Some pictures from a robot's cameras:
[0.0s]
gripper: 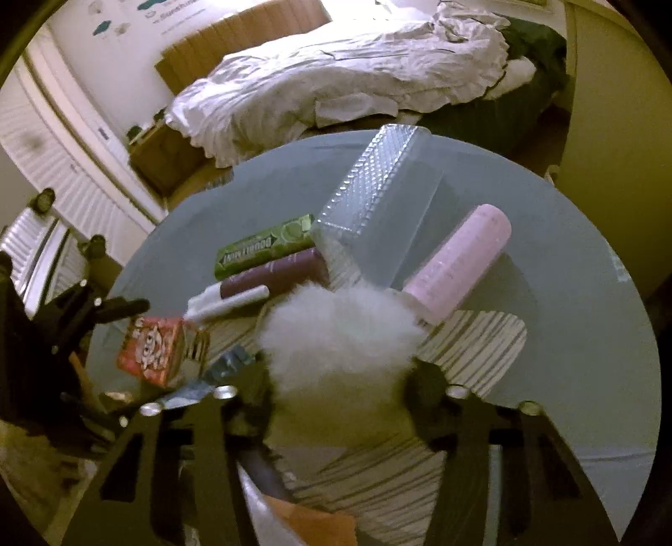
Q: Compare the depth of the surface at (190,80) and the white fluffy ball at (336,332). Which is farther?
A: surface at (190,80)
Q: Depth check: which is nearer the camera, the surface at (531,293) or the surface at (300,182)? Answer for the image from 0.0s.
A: surface at (531,293)
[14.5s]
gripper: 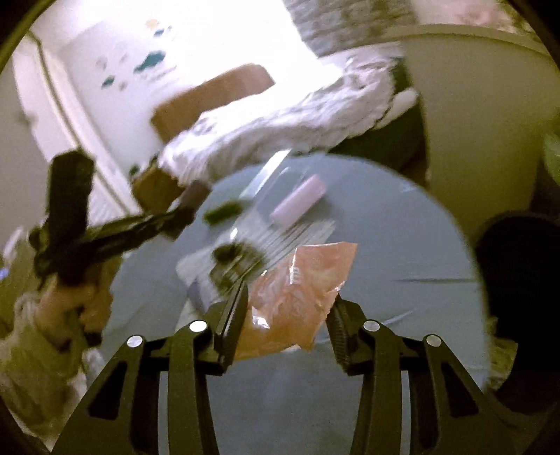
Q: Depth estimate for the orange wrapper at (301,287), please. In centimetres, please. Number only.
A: 9.6
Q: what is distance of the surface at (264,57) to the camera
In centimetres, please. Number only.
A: 211.1
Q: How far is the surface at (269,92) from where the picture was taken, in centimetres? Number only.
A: 204.3
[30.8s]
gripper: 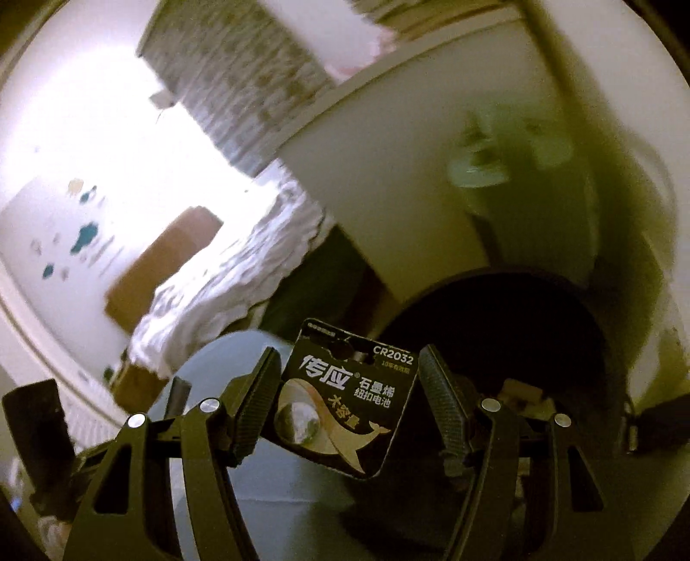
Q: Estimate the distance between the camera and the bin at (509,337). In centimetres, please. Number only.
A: 29.5
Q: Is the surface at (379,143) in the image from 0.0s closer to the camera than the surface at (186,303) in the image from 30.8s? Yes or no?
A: Yes.
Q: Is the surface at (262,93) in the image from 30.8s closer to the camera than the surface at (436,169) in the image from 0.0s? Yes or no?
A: No.
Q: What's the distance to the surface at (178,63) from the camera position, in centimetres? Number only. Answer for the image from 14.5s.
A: 170.8
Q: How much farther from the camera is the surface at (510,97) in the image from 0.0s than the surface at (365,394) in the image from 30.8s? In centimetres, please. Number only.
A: 41.5
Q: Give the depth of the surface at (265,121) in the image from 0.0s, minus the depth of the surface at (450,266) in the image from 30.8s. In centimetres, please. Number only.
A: -19.2
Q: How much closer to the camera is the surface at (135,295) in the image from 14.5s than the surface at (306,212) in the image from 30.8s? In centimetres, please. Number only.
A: 73.8
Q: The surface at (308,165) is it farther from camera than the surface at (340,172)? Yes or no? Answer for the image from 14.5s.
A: Yes.
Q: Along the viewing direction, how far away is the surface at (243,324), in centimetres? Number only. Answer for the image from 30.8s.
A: 72.9
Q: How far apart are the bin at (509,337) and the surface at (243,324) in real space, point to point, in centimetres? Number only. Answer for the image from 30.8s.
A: 66.9
